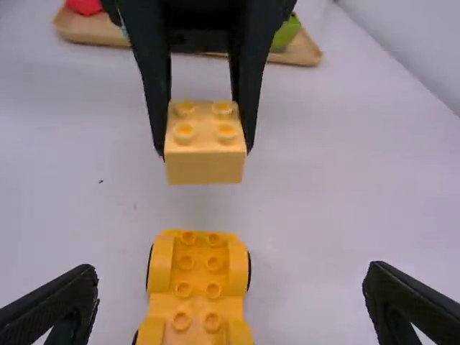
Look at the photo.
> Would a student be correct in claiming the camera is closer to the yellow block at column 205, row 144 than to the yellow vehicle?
Yes.
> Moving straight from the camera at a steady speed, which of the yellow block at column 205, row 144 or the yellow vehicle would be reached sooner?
The yellow block.
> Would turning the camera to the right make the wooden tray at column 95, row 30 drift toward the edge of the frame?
Yes.
